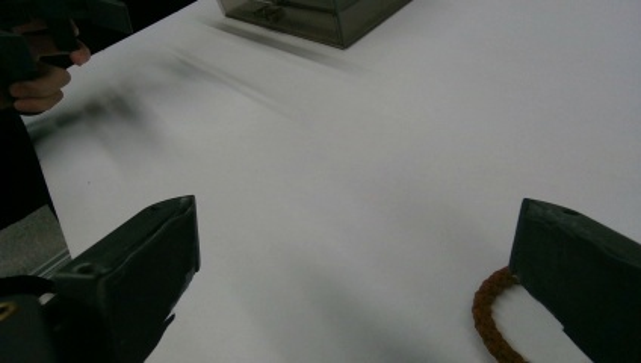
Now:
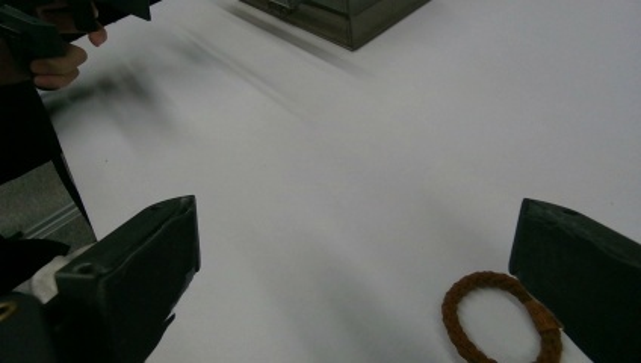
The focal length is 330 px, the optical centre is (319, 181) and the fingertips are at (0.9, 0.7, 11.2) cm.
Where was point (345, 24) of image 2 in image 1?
[333, 24]
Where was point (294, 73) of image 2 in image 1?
[283, 77]
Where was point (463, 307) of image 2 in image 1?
[497, 309]
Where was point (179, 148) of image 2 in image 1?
[166, 163]
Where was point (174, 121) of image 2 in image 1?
[161, 136]
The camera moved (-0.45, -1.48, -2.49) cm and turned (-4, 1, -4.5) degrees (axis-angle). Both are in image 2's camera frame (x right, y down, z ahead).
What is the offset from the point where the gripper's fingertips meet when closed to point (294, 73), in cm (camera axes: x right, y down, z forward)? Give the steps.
Match in image 1: (283, 77)
Lens distortion: small
With the camera's turn undone = (283, 77) rotated by (4, -1, 4.5) degrees = (286, 48)
Shift in y = 48 − 73 = -25 px
Pixels from centre = 48 − 181 = -133 px
Depth = (focal length × move down − pixels from centre × move ahead) ÷ shift = (330 × (-1.48) − (-133) × (-2.49)) ÷ (-25) = (-488.4 − 331.17) ÷ (-25) = -819.57 ÷ (-25) = 32.8 cm
Right of the camera = (x − centre x) × depth ÷ focal length = (294 − 319) × 32.8 ÷ 330 = -2.5 cm
Down from the camera = (y − centre y) × depth ÷ focal length = (73 − 181) × 32.8 ÷ 330 = -10.7 cm
From the fingertips = (right, down, depth) − fingertips = (-2.5, -10.7, 32.8) − (0.9, 0.7, 11.2) = (-3.4, -11.4, 21.6) cm
Is that point where the fingertips would close? no
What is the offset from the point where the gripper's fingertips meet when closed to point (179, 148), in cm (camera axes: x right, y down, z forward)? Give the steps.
Match in image 1: (166, 163)
Lens distortion: small
With the camera's turn undone = (166, 163) rotated by (4, -1, 4.5) degrees = (161, 127)
Shift in y = 127 − 148 = -21 px
Pixels from centre = 127 − 181 = -54 px
Depth = (focal length × move down − pixels from centre × move ahead) ÷ shift = (330 × (-1.48) − (-54) × (-2.49)) ÷ (-21) = (-488.4 − 134.46) ÷ (-21) = -622.86 ÷ (-21) = 29.7 cm
Right of the camera ≈ -12.7 cm
Down from the camera ≈ -2.9 cm
From the fingertips = (right, down, depth) − fingertips = (-12.7, -2.9, 29.7) − (0.9, 0.7, 11.2) = (-13.6, -3.6, 18.5) cm
Is that point where the fingertips would close? no
